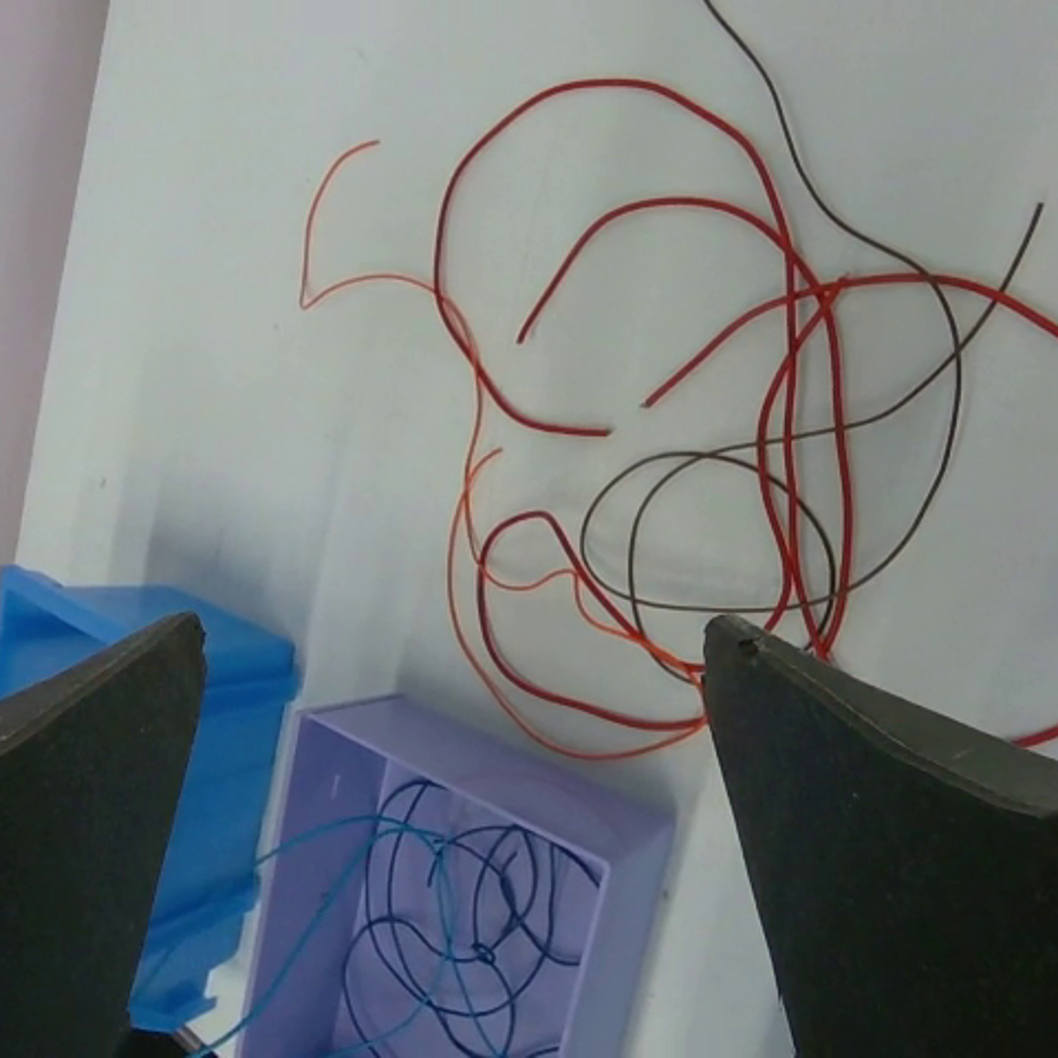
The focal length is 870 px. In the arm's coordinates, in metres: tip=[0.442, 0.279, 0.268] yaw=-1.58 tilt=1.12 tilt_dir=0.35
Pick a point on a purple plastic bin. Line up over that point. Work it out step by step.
Purple plastic bin: pixel (406, 739)
Spot straight below the gripper: (812, 628)
Error right in the picture ≈ -0.172 m
Error up in the picture ≈ -0.051 m
Picture right, in the arm's axes = (cos(yaw), sin(yaw)) = (cos(-1.58), sin(-1.58)) = (-0.009, -1.000)
Picture up, in the arm's axes = (-sin(yaw), cos(yaw)) = (1.000, -0.009)
Move = error right × picture right + error up × picture up = -0.172 × (-0.009, -1.000) + (-0.051) × (1.000, -0.009) = (-0.049, 0.172) m
New position = tip + move = (0.442, 0.279) + (-0.049, 0.172) = (0.393, 0.451) m
Distance to move = √((-0.049)² + 0.172²) = 0.179 m
Lined up before moving (within 0.02 m)? 0.179 ≥ 0.02, so no
